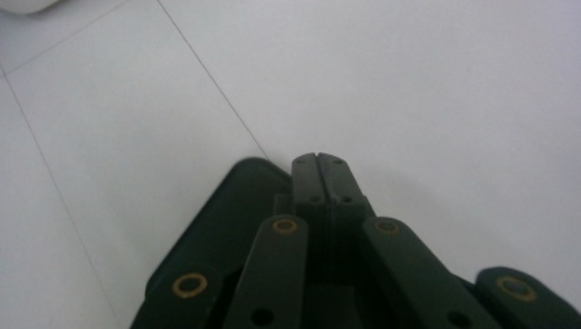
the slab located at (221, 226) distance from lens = 0.111 m.
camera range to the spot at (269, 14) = 0.157 m.
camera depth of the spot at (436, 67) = 0.141 m.
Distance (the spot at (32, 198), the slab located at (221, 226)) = 0.104 m.
